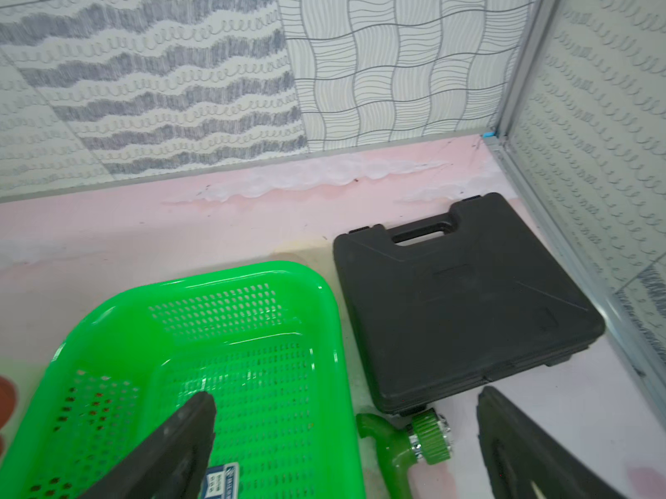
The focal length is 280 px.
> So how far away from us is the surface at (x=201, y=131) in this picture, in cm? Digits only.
53.3
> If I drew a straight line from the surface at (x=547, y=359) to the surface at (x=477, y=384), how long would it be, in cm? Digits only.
7.3
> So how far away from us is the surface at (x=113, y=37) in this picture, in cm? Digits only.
41.5
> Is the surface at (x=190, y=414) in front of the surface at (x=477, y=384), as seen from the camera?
yes
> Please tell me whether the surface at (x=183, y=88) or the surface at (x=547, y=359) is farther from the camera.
surface at (x=183, y=88)
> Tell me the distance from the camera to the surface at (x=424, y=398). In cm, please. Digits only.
25.3
